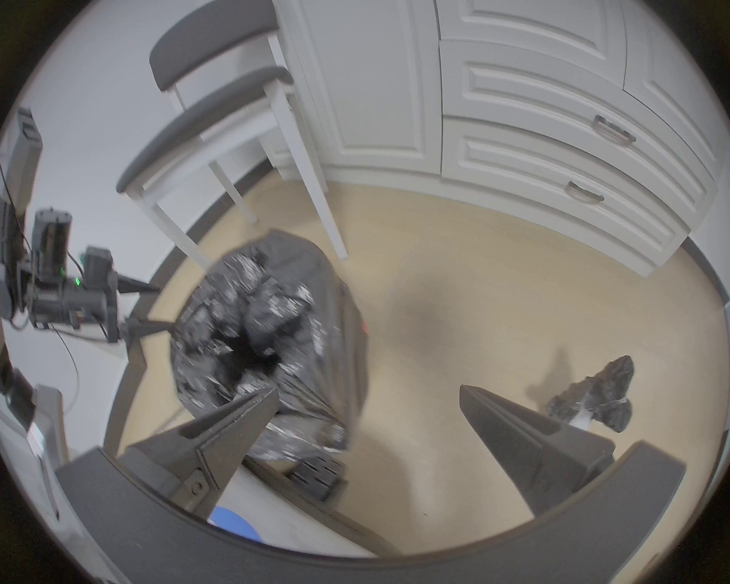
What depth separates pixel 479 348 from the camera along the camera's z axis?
1.140ft

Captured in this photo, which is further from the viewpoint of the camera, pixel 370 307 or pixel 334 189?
pixel 334 189

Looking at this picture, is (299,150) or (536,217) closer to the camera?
(299,150)

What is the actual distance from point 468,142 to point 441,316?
446 mm

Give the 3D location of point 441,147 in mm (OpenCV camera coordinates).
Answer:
(211, -397, 445)

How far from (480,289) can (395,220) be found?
0.317 meters

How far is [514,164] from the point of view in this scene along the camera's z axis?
370mm

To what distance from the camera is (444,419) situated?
0.298 meters

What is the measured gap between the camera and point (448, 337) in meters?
0.373

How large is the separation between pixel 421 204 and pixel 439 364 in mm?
486

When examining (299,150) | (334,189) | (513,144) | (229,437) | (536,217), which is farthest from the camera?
(334,189)

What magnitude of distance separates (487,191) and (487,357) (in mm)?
466

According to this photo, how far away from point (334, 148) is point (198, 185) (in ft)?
2.307

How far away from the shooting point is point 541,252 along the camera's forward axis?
1.373ft

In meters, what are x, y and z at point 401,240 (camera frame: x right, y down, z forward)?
(0.101, -0.143, 0.527)

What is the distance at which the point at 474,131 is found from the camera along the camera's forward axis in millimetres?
359

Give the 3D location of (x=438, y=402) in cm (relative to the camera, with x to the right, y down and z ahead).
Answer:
(13.4, 19.9, 31.7)

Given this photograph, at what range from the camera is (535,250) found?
1.396 ft

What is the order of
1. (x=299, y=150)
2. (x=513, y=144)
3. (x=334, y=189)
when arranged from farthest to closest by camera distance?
1. (x=334, y=189)
2. (x=513, y=144)
3. (x=299, y=150)

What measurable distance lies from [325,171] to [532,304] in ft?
2.769

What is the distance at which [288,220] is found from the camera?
0.688 m

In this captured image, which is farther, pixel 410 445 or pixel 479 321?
pixel 479 321

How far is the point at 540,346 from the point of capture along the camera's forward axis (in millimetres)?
315
